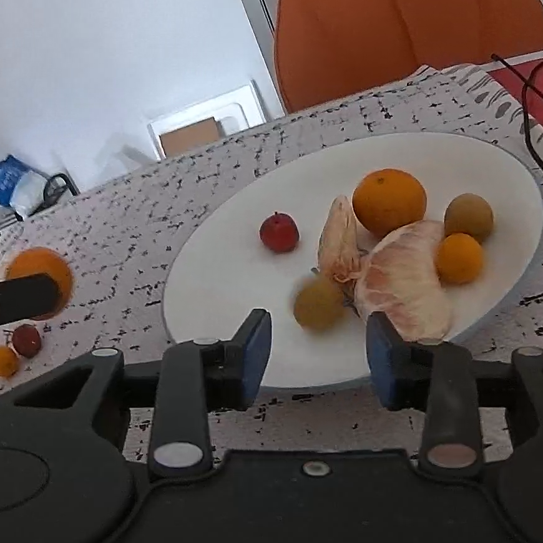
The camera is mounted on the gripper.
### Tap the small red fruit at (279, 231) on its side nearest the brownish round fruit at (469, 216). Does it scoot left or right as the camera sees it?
left

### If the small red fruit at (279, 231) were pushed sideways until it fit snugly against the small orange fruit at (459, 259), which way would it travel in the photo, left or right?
right

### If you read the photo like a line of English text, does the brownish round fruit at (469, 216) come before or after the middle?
after

